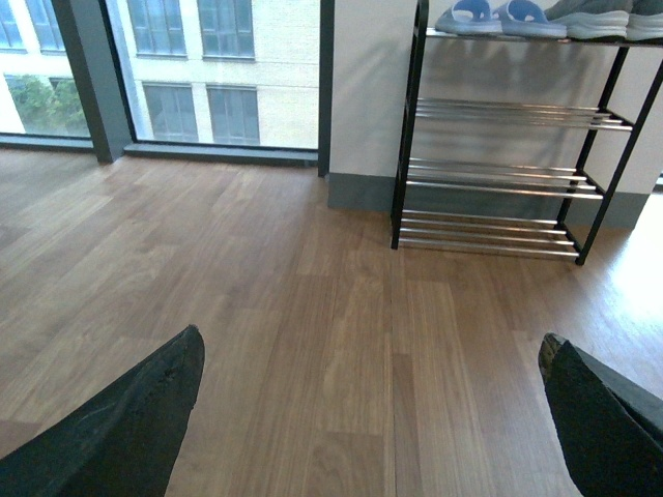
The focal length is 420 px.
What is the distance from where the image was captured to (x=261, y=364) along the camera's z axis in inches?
29.37

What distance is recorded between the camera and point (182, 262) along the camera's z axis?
1014mm

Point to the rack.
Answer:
(497, 174)

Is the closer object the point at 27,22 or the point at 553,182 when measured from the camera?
the point at 553,182

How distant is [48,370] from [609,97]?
1.391 meters

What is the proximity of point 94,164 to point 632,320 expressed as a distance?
5.717 feet

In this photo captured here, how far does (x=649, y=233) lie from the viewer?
1.201 m

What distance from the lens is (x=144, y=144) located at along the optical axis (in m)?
1.695

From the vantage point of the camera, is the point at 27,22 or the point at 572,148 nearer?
the point at 572,148

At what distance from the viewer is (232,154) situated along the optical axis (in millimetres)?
1628

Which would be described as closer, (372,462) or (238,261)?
(372,462)

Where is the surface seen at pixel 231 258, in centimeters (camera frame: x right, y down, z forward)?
(-24.8, 1.0, 103.3)

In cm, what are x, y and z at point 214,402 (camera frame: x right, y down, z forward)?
(-19.1, 24.3, 67.7)

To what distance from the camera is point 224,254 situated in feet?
3.447

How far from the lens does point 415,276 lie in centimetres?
98.3

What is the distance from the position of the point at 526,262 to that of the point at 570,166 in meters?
0.352

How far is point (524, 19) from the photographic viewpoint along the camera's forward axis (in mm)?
816

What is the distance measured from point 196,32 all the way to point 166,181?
57.1 cm
